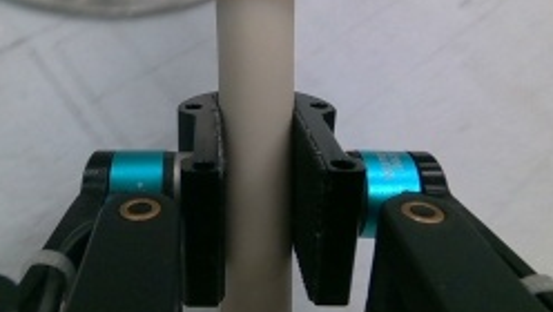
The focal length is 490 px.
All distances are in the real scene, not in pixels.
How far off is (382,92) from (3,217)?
0.118 meters

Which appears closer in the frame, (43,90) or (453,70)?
(43,90)

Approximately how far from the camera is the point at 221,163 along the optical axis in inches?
3.19

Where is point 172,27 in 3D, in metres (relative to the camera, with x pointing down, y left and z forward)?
(-0.042, 0.034, 0.152)

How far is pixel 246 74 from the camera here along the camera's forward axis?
8.4 centimetres

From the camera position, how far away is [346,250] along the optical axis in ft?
0.264

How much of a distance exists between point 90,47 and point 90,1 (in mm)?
17

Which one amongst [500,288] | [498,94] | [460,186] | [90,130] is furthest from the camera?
[498,94]

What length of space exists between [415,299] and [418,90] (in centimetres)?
11.2

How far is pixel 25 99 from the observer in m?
0.128

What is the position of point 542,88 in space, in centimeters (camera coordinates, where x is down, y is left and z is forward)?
(-2.4, -9.1, 18.1)

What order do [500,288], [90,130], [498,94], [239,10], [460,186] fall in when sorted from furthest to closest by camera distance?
[498,94] > [460,186] > [90,130] > [239,10] > [500,288]

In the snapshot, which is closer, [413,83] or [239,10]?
[239,10]

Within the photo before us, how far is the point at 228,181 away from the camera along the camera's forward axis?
0.299ft

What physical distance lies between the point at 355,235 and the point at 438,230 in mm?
13

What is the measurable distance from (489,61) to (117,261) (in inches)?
6.32

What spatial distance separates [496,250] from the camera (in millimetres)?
75

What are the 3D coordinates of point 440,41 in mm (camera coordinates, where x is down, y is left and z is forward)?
(-41, -57, 179)

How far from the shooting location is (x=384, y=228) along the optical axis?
0.245ft

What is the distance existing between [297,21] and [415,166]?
0.315ft

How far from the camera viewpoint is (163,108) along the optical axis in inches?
5.46

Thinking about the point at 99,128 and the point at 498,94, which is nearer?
the point at 99,128

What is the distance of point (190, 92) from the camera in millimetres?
144
